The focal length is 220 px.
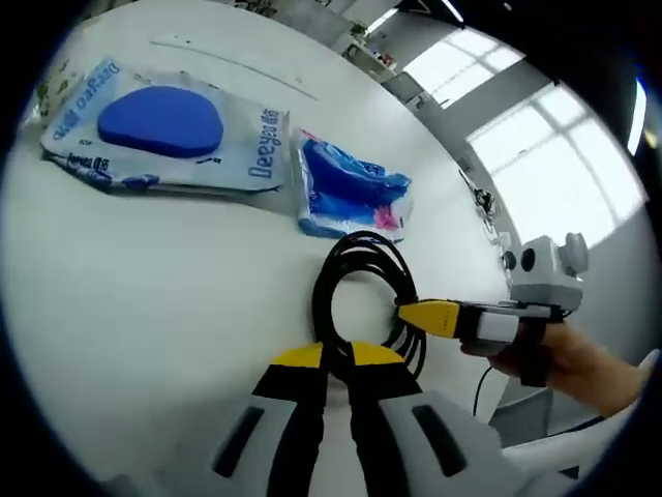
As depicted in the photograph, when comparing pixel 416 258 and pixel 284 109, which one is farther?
pixel 416 258

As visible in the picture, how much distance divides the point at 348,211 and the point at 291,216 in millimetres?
62

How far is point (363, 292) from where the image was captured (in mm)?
175

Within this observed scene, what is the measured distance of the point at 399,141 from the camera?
44.3 centimetres

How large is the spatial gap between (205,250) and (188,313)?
3.7cm

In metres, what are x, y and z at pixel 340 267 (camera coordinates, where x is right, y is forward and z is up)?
(0.002, 0.153, -0.015)

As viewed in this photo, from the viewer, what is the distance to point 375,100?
50.5 centimetres

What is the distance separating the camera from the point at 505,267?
3.365 feet

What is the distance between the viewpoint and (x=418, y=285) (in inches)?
9.32

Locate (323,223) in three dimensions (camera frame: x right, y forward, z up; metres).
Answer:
(-0.011, 0.168, 0.018)

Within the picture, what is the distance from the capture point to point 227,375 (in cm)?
8.7

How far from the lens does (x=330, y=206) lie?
0.610ft

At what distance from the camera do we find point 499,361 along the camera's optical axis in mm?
140

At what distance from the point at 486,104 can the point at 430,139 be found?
2.146 m

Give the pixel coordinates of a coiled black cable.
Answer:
(367, 295)

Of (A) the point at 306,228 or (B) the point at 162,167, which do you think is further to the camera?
(A) the point at 306,228

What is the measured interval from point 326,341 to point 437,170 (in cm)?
62.2

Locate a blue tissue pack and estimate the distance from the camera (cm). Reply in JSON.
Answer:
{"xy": [351, 188], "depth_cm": 19.7}

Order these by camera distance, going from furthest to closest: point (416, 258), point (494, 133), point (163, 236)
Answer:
point (494, 133), point (416, 258), point (163, 236)
